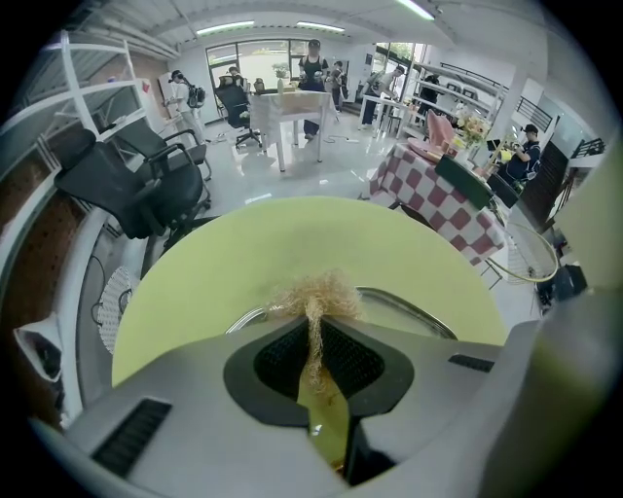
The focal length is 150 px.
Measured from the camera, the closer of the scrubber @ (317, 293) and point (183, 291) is the scrubber @ (317, 293).
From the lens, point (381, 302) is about 14.2cm away.
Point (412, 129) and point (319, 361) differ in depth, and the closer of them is point (319, 361).
